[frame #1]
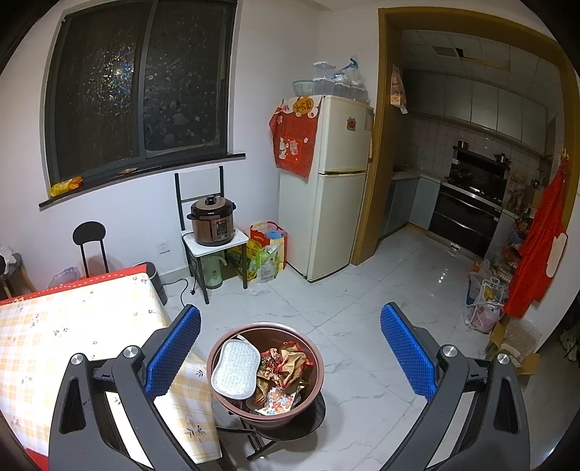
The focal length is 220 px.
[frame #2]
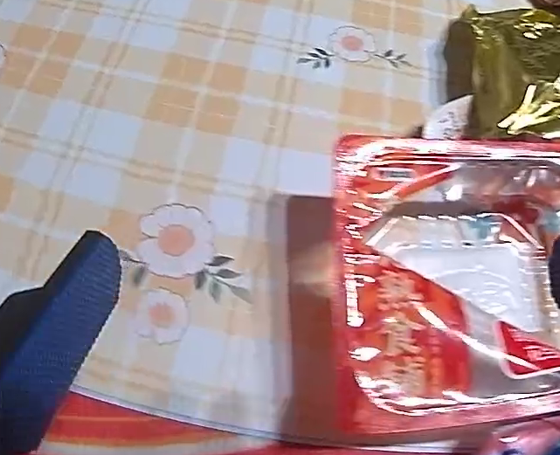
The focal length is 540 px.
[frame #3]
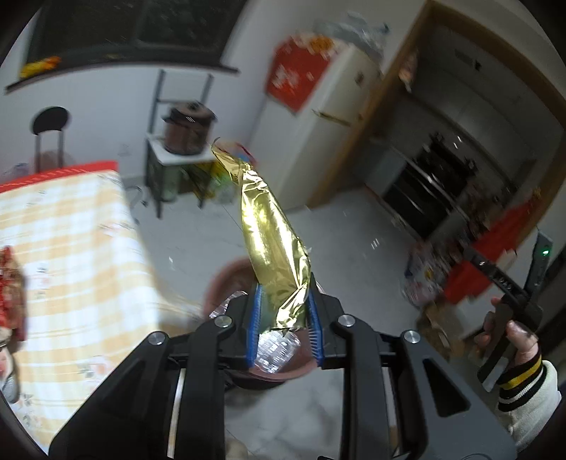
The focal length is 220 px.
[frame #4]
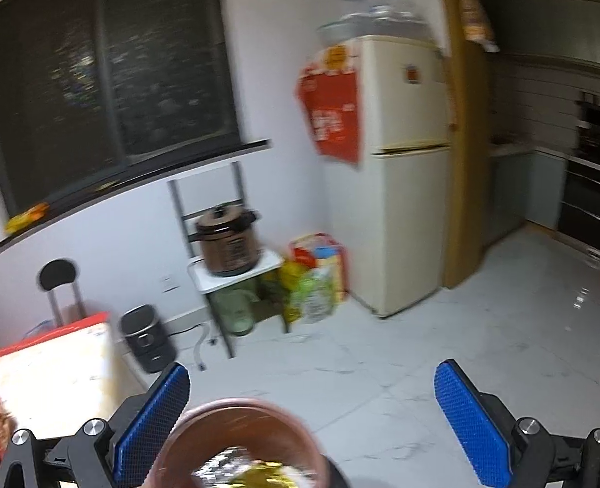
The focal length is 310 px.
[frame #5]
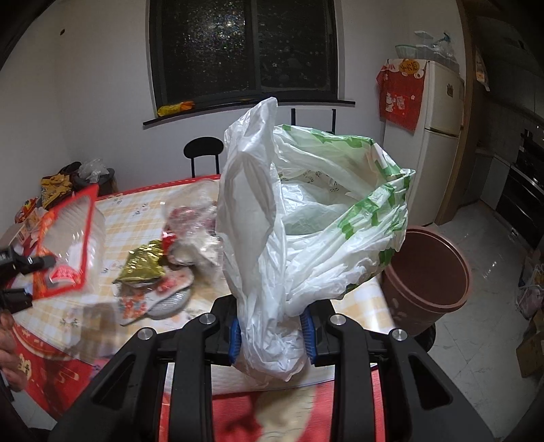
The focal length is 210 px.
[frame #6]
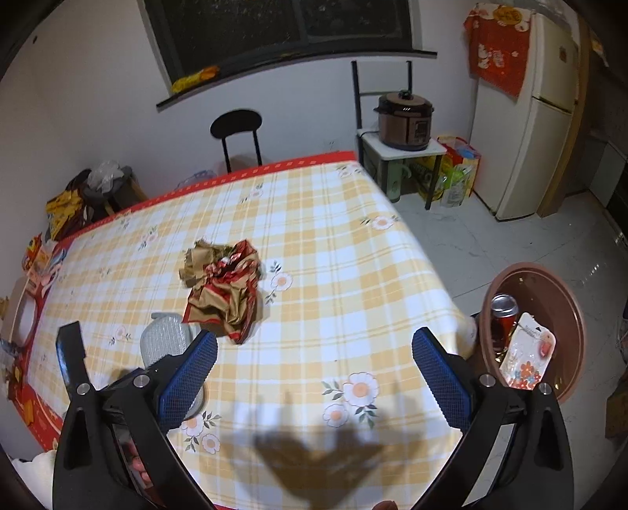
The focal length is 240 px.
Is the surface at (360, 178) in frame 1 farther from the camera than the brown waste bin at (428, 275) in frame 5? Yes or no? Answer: yes
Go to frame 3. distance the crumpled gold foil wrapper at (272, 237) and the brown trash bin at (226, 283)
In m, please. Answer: 0.34
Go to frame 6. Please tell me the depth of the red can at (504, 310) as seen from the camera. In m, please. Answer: 0.29
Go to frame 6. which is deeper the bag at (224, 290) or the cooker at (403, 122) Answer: cooker
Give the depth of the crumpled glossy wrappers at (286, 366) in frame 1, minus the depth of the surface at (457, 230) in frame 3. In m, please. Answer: -1.74
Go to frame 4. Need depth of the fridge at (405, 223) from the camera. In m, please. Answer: 1.34
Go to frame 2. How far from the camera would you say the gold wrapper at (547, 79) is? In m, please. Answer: 0.26
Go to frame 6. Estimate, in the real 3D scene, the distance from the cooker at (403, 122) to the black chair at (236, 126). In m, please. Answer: 0.74
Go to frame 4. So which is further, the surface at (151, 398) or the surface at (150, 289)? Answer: surface at (150, 289)
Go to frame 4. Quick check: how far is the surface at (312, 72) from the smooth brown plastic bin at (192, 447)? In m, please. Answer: 1.55
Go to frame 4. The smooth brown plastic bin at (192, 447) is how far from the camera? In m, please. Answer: 0.39
